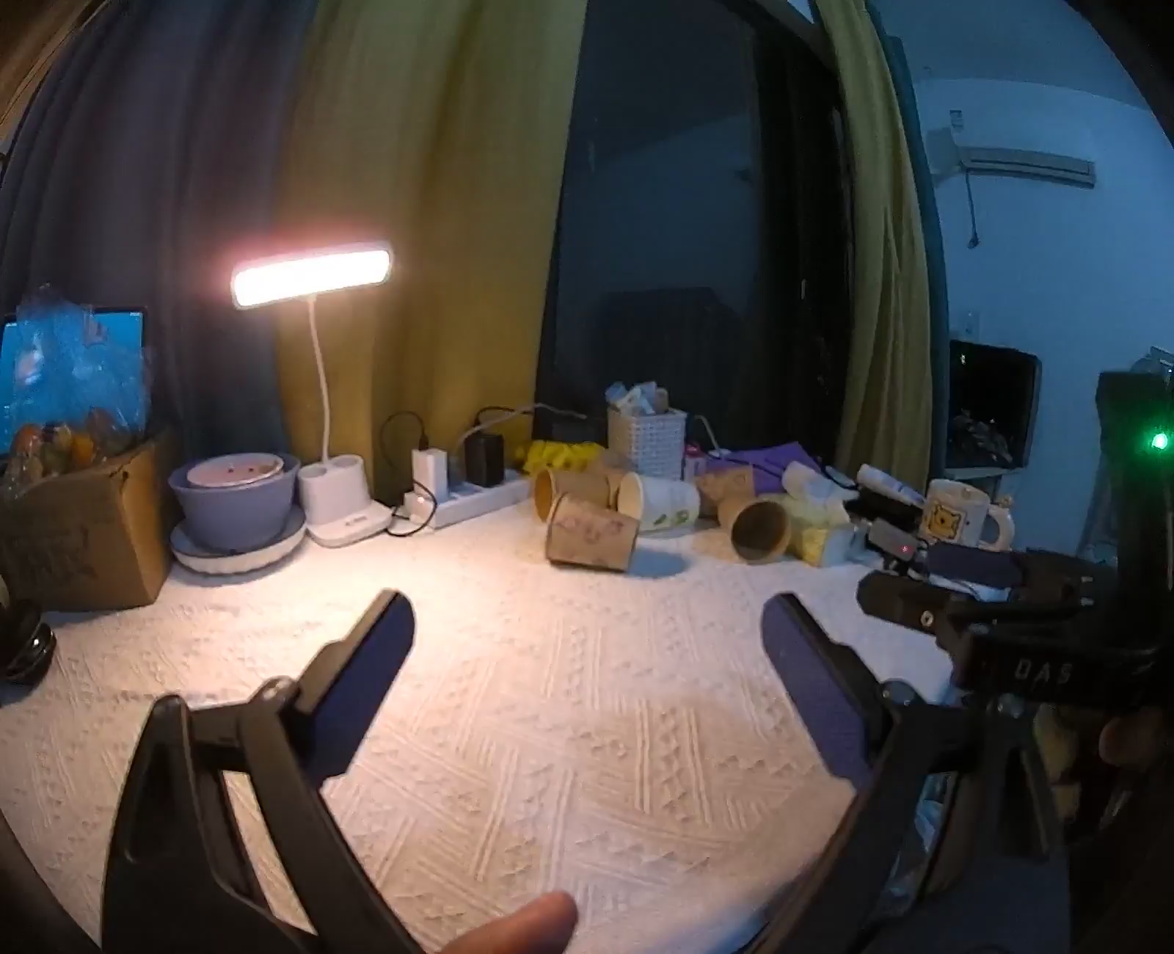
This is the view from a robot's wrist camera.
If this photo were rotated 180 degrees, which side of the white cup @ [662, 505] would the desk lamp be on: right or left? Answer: Right
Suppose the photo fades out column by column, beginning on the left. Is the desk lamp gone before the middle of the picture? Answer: Yes
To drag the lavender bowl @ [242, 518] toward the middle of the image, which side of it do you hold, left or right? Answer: Right
